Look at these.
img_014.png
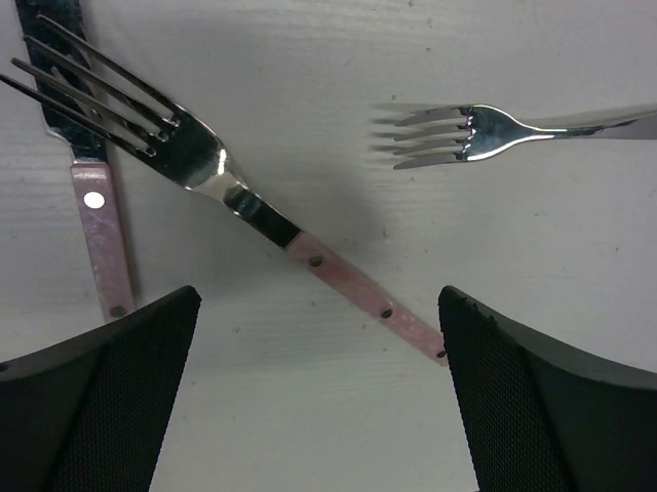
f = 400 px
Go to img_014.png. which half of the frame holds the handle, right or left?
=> left
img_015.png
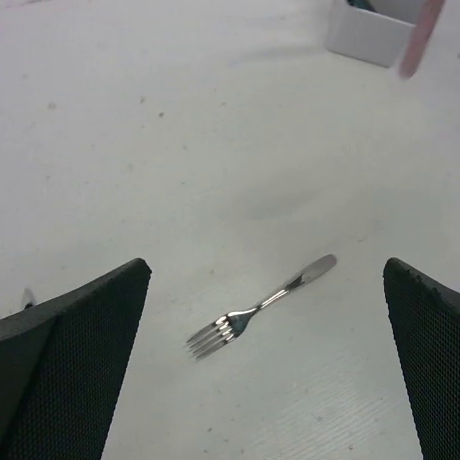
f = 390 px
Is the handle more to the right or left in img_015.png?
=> right
